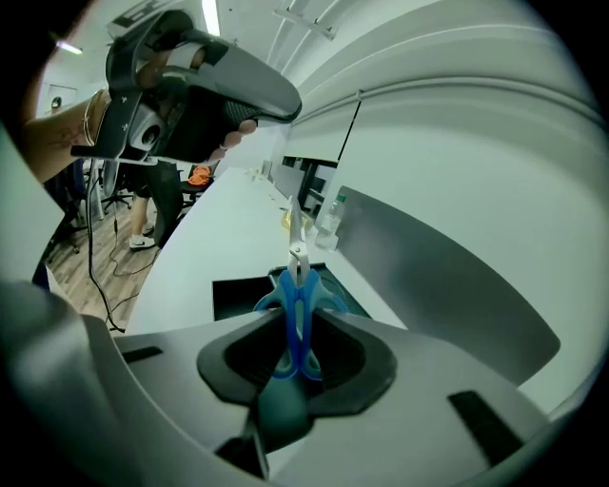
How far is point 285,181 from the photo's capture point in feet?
3.958

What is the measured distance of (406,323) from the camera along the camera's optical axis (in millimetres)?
311

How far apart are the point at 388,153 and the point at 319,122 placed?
1184mm

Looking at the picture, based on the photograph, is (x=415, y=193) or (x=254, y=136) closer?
(x=415, y=193)

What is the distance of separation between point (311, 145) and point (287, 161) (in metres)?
1.149

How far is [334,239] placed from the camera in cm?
58.0

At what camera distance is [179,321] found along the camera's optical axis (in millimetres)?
181

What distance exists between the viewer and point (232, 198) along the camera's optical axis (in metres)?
0.768

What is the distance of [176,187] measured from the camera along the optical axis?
2.643ft

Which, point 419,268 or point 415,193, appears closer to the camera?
point 419,268

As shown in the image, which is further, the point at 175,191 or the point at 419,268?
the point at 175,191

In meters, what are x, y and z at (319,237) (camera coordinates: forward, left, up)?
(0.569, -0.060, 0.019)

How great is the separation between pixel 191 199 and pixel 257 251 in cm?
214.6

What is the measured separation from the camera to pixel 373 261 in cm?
43.7

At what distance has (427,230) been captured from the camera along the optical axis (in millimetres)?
290

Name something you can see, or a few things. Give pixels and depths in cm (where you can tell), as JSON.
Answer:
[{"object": "container", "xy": [234, 297], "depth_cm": 24.9}, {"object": "scissors", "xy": [295, 320]}]

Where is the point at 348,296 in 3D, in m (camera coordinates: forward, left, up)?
(0.273, -0.090, -0.110)

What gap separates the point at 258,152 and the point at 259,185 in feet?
6.107
